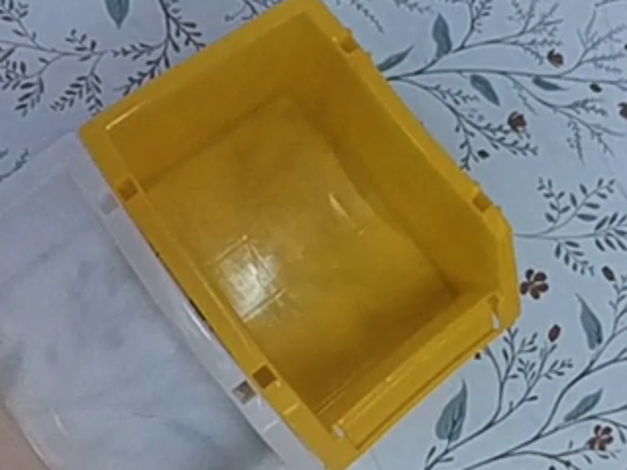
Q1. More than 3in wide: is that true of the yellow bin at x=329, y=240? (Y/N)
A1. Y

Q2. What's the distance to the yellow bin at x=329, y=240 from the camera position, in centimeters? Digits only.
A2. 33.6

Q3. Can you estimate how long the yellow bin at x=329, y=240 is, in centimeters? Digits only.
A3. 18.1

